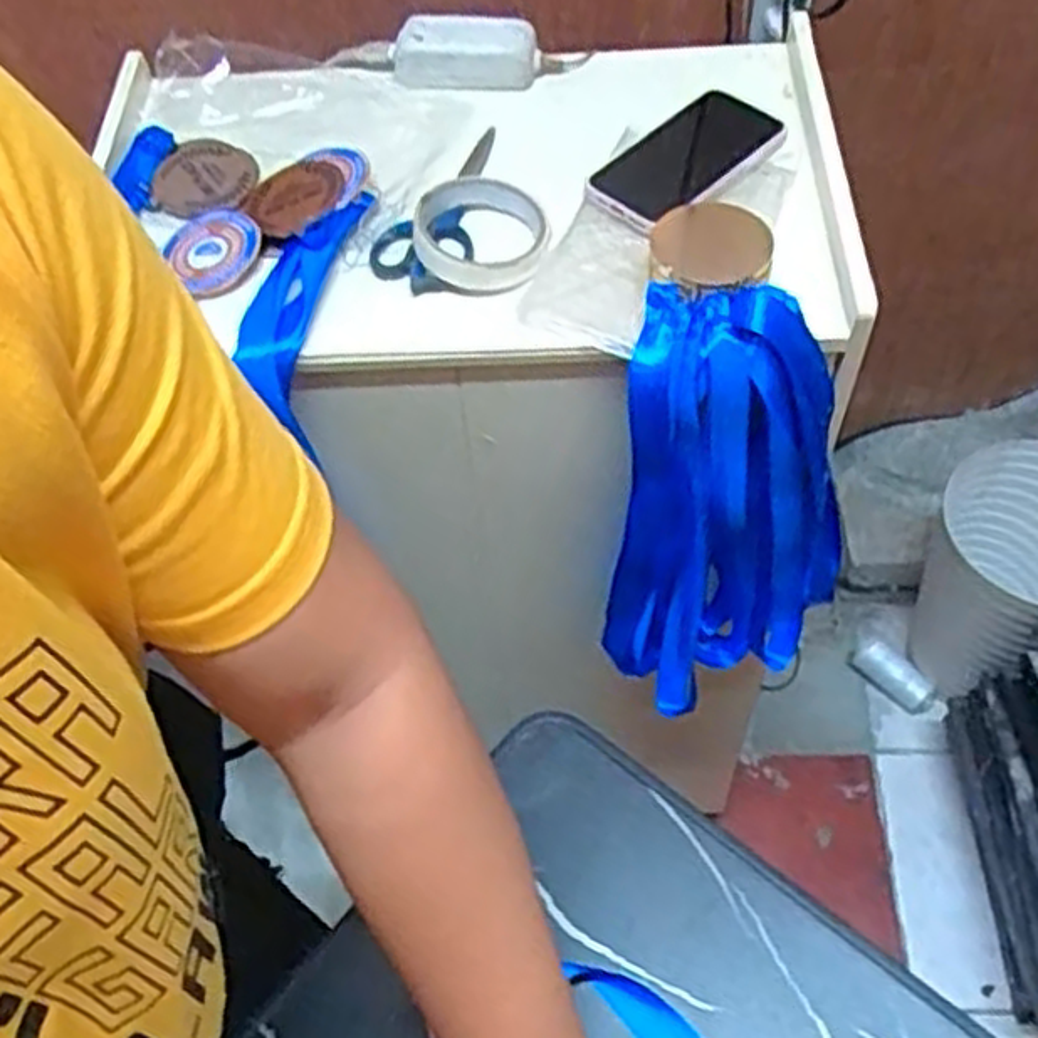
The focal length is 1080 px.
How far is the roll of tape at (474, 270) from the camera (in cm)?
68.3
